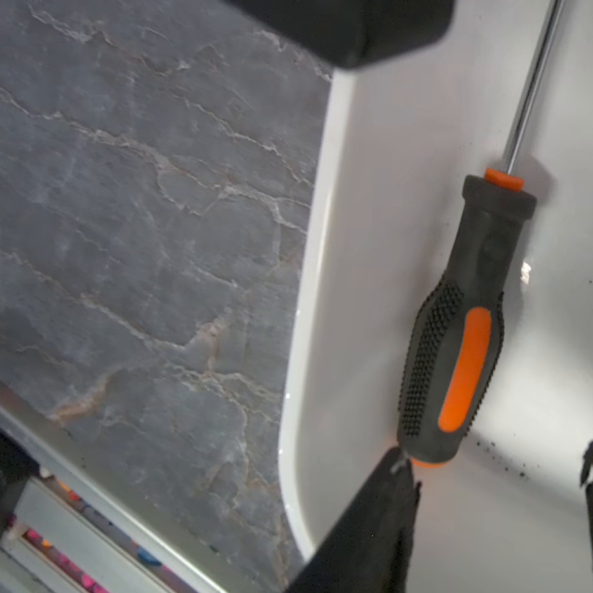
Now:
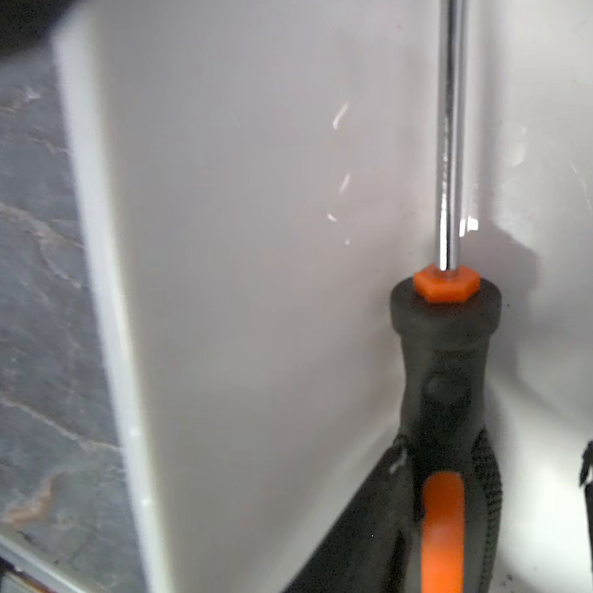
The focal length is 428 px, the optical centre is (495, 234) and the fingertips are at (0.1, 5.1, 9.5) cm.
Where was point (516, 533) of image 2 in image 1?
[503, 402]
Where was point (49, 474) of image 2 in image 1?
[109, 371]
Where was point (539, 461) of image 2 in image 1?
[527, 343]
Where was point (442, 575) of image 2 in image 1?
[463, 385]
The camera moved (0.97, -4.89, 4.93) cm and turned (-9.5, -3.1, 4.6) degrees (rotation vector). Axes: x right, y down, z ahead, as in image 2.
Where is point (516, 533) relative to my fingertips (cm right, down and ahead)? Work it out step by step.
Same point in image 1: (503, 402)
Lens distortion: small
With the camera's turn undone = (503, 402) rotated by (9.5, 3.1, -4.6) degrees = (535, 323)
Disparity in y = 323 − 533 = -210 px
Pixels from centre = 323 − 234 = 89 px
Depth = (focal length × move down − pixels from centre × move ahead) ÷ disparity = (428 × (-4.89) − 89 × 4.93) ÷ (-210) = (-2092.92 − 438.77) ÷ (-210) = -2531.69 ÷ (-210) = 12.1 cm
Right of the camera ≈ 0.6 cm
Down from the camera ≈ 7.9 cm
Offset = (right, down, depth) − fingertips = (0.6, 7.9, 12.1) − (0.1, 5.1, 9.5) = (0.5, 2.8, 2.6) cm
Between the fingers? no
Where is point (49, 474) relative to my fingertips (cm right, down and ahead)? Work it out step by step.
Same point in image 1: (109, 371)
Lens distortion: small
With the camera's turn undone = (109, 371) rotated by (9.5, 3.1, -4.6) degrees = (172, 319)
Disparity in y = 319 − 474 = -155 px
Pixels from centre = 319 − 234 = 85 px
Depth = (focal length × move down − pixels from centre × move ahead) ÷ disparity = (428 × (-4.89) − 85 × 4.93) ÷ (-155) = (-2092.92 − 419.05) ÷ (-155) = -2511.97 ÷ (-155) = 16.2 cm
Right of the camera ≈ -16.9 cm
Down from the camera ≈ 8.5 cm
Offset = (right, down, depth) − fingertips = (-16.9, 8.5, 16.2) − (0.1, 5.1, 9.5) = (-17.0, 3.4, 6.7) cm
Between the fingers? no
